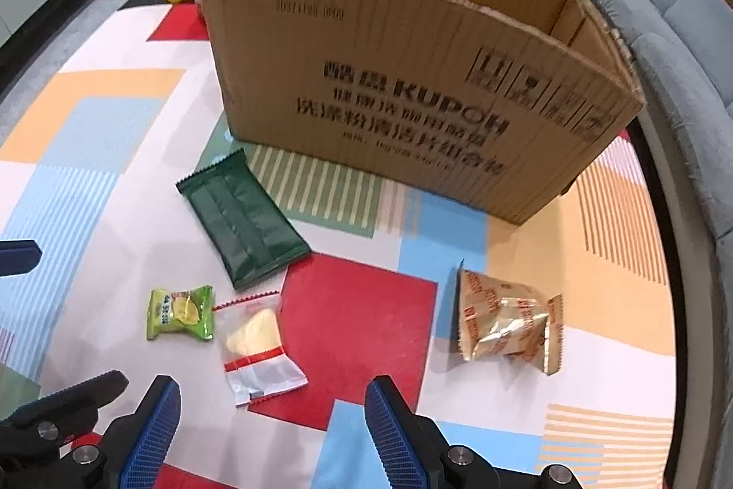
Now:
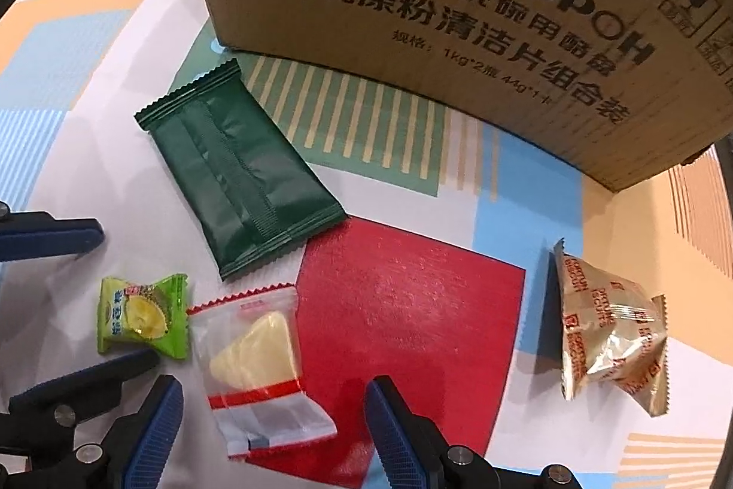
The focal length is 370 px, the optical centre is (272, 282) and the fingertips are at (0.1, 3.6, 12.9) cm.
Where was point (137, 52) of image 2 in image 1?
[172, 135]
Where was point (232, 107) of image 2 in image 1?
[241, 182]
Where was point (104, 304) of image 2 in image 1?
[154, 305]
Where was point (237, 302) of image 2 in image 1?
[244, 303]
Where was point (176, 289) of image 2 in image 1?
[206, 294]
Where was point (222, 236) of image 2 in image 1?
[235, 263]
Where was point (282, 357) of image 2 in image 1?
[272, 337]
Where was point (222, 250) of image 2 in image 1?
[235, 272]
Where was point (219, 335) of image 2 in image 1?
[232, 323]
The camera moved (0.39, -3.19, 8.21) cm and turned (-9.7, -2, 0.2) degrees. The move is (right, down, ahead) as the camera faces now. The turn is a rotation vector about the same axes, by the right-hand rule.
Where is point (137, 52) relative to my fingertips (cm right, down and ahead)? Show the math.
Same point in image 1: (172, 135)
Lens distortion: too large to triangulate
Depth ≈ 17.0 cm
Right of the camera ≈ -7.7 cm
Down from the camera ≈ -13.0 cm
From the fingertips = (right, down, depth) - fingertips = (-7.7, -13.0, 17.0) - (0.1, 3.6, 12.9) = (-7.8, -16.6, 4.1) cm
Between the fingers? no
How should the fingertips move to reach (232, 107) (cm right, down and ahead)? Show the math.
Same point in image 1: (241, 182)
Lens distortion: large, but it mostly cancels out here
Corrected for the turn = (241, 182) rotated by (9.7, 2, -0.2) degrees = (252, 111)
Disparity in x = 252 - 232 = 20 px
Pixels from centre = 252 - 272 = -20 px
Depth = (focal length · move right - pixels from centre · move ahead) / disparity = (370 · 0.39 - (-20) · 8.21) / 20 = (144.3 - (-164.2)) / 20 = 308.5 / 20 = 15.4 cm
Right of the camera ≈ -1.8 cm
Down from the camera ≈ -7.9 cm
From the fingertips = (right, down, depth) - fingertips = (-1.8, -7.9, 15.4) - (0.1, 3.6, 12.9) = (-1.9, -11.5, 2.5) cm
Between the fingers? no
